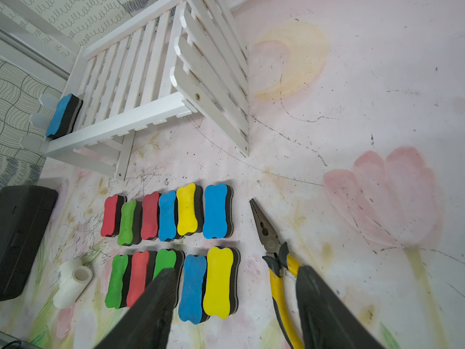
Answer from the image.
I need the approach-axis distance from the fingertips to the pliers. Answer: about 10.5 centimetres
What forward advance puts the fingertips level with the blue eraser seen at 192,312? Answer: about 8.8 centimetres
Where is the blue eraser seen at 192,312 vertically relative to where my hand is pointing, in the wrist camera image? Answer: down by 18.5 centimetres
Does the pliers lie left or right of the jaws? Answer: right
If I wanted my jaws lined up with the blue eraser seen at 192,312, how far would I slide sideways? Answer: left by 5.3 centimetres
